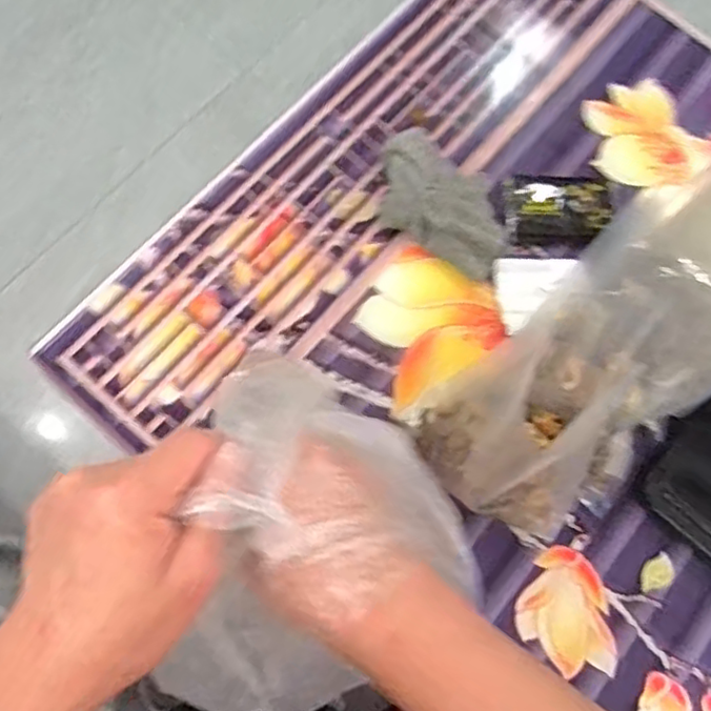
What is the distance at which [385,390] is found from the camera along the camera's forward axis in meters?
0.667

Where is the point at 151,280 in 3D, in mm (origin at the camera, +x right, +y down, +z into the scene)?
(-203, -75, 676)

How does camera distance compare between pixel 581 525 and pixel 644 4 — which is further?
pixel 644 4

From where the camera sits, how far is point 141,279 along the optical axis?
676 millimetres

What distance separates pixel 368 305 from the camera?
68.3 cm

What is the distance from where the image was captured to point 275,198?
710mm

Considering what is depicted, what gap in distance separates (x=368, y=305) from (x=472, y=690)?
44.0 cm

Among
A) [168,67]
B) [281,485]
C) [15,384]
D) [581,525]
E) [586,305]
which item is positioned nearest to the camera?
[281,485]

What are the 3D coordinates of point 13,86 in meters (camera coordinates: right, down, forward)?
(-0.748, -0.587, 1.480)

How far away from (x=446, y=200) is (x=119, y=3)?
4.072 feet

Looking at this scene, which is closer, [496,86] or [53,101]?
[496,86]

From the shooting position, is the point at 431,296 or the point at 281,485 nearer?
the point at 281,485

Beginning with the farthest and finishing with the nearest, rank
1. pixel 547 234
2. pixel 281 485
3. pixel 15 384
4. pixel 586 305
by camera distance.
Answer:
1. pixel 15 384
2. pixel 547 234
3. pixel 586 305
4. pixel 281 485

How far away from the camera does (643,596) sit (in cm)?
62.7

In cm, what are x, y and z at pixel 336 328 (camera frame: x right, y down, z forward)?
(-1.9, -2.7, 67.8)

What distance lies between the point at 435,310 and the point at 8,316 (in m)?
1.014

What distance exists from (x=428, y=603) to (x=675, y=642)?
0.439 meters

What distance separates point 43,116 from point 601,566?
4.690 ft

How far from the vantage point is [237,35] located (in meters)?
1.513

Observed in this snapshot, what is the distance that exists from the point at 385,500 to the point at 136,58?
147.1cm

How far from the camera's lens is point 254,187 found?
2.340 feet

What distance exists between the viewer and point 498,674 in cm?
29.5

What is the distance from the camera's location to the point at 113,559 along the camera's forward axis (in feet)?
0.843
